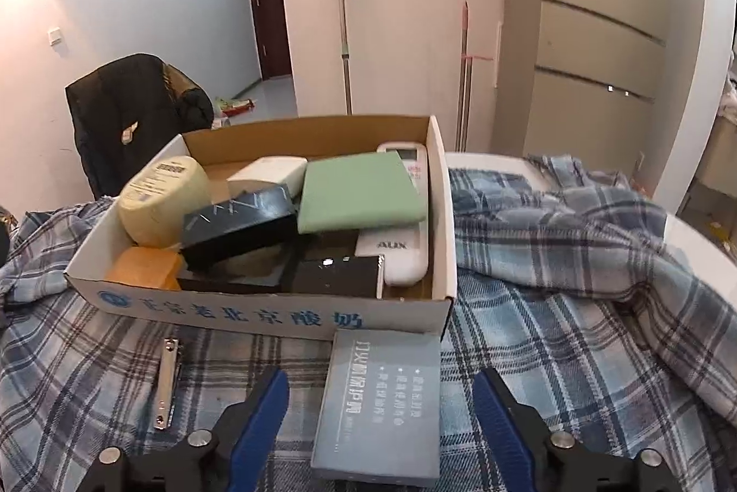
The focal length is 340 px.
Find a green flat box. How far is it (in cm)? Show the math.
Location: (360, 191)
Endpoints: (301, 195), (417, 187)
Apparent size = √((417 − 301)² + (195 − 187)²) = 116 px
Actual size ≈ 7.1 cm
Depth = focal length × actual size ÷ apparent size = 340 × 7.1 ÷ 116 = 20.8 cm
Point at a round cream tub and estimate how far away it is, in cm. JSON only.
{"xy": [162, 199], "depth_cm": 17.6}
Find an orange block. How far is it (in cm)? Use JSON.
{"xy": [143, 267], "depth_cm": 17.6}
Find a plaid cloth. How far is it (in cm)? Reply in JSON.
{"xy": [569, 336], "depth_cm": 16.0}
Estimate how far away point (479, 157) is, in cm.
30.3
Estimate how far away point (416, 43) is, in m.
1.150
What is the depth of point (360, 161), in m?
0.229
